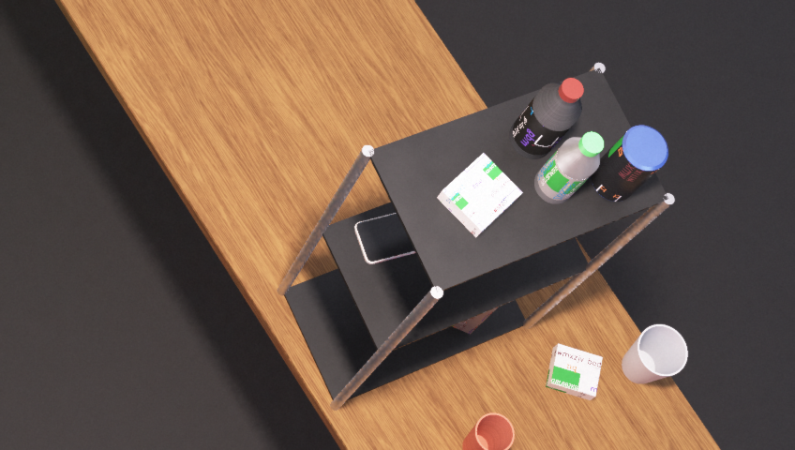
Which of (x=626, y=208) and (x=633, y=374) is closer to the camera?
(x=626, y=208)

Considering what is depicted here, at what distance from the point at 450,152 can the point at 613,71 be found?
1696 millimetres

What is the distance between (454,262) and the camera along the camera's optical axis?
214.0 cm

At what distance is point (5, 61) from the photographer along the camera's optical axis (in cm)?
342.6

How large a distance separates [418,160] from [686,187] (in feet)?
5.583

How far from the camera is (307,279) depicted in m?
2.738

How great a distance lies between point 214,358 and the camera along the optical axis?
3.317 metres

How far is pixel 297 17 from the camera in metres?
2.910

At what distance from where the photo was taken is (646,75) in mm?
3832

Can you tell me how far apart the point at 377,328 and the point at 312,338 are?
0.314 metres

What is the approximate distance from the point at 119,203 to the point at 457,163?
136.4 cm

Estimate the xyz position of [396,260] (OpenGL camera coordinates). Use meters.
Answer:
(-0.002, -0.054, -2.452)

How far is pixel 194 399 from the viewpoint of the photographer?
3.276 m

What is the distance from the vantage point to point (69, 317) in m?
3.269

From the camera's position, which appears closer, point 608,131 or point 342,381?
point 608,131

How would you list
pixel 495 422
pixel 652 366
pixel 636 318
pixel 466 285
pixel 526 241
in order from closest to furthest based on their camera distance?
pixel 526 241, pixel 466 285, pixel 495 422, pixel 652 366, pixel 636 318

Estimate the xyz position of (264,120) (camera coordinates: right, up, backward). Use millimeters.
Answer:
(-233, 184, -2822)
